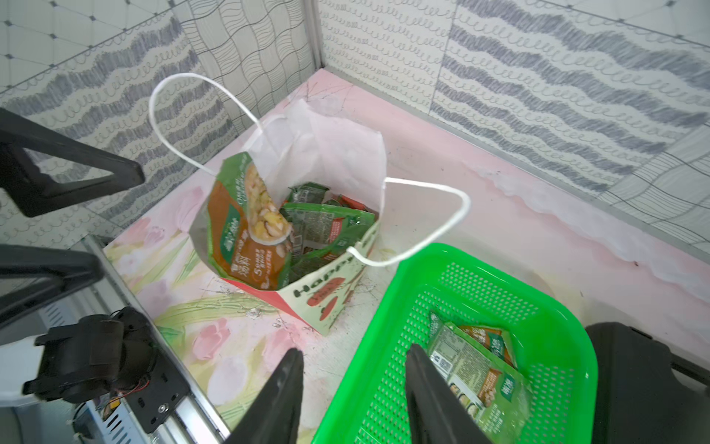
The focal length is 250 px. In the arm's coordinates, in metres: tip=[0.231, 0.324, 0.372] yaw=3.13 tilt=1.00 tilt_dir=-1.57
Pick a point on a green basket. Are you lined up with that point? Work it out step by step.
Green basket: pixel (442, 281)
Where the gripper would land, going straight down: (358, 370)
Gap right in the image: about 0.148 m
Gap up in the image: about 0.128 m
Image right, in the arm's axes = (cos(yaw), sin(yaw)) = (cos(3.13), sin(3.13)) = (-1.000, 0.012)
Image up, in the arm's axes = (-sin(yaw), cos(yaw)) = (-0.012, -1.000)
Move = gap right * image right + gap up * image up = 0.148 * (-1.000, 0.012) + 0.128 * (-0.012, -1.000) = (-0.150, -0.126) m
New position = tip + move = (0.231, 0.324) + (-0.150, -0.126) = (0.081, 0.198) m
Distance to move = sqrt((-0.150)^2 + (-0.126)^2) = 0.196 m
Lined up (within 0.02 m)? 0.196 >= 0.02, so no
